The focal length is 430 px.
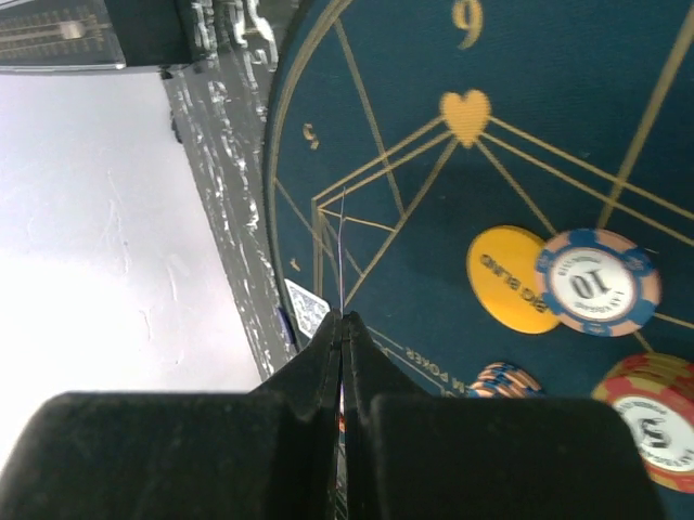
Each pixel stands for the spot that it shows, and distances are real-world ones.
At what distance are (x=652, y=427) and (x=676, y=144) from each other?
0.09 metres

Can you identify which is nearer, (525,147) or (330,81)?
(525,147)

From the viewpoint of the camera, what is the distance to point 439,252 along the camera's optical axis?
216mm

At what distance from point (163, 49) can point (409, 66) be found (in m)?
0.36

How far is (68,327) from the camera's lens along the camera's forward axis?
0.67 m

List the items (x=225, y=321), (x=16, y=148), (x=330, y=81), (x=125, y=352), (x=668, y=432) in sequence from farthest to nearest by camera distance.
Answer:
(x=225, y=321) → (x=125, y=352) → (x=16, y=148) → (x=330, y=81) → (x=668, y=432)

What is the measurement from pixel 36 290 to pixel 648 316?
0.75 m

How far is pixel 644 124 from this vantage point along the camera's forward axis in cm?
11.8

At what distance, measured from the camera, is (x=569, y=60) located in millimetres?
128

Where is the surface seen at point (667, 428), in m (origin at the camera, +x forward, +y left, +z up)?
(0.129, -0.098, -0.050)

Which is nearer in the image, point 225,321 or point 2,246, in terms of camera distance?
point 2,246

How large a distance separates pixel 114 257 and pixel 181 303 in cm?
13.7

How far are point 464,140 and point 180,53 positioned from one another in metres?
0.40

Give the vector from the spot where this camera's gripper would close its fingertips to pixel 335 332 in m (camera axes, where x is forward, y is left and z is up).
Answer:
(-0.029, 0.002, 0.001)

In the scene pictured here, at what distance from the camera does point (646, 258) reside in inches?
5.13

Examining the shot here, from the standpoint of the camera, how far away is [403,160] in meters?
0.21

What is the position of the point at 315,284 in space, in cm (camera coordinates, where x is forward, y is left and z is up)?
(37.8, 2.9, -1.8)

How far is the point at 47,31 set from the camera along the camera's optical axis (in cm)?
41.0

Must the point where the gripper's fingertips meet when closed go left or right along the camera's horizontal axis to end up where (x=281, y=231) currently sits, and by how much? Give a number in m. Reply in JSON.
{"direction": "left", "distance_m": 0.061}

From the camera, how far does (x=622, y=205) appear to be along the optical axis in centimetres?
13.1

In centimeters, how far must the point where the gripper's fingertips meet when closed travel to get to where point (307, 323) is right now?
29.1

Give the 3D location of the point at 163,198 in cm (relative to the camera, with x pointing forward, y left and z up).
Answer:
(68.7, 29.9, 10.7)

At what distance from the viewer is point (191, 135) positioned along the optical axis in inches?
22.77

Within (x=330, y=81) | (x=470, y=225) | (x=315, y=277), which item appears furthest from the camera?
(x=315, y=277)

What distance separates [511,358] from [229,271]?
0.57m

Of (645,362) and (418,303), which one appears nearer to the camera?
(645,362)

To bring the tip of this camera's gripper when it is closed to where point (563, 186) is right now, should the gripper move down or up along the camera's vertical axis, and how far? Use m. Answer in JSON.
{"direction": "up", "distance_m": 0.046}
